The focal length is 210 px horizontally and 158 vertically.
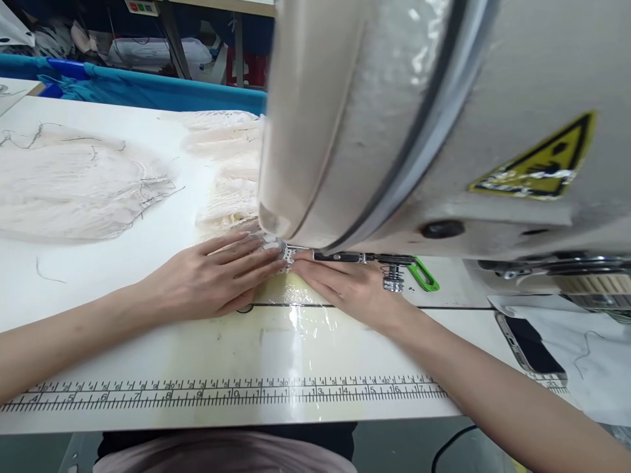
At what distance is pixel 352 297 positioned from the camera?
0.19 metres

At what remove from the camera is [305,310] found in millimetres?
237

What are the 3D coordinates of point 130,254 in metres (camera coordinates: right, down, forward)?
(-0.230, 0.030, 0.219)

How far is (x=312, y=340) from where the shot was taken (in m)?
0.22

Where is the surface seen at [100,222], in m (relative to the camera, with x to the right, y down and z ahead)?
(-0.245, -0.021, 0.195)

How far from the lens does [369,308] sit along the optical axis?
199mm

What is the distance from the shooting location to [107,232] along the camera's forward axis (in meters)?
0.20

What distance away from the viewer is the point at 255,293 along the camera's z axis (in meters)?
0.22

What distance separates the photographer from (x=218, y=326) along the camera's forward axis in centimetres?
19.8

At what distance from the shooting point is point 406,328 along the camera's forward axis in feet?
0.71

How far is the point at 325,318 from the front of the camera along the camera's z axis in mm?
241
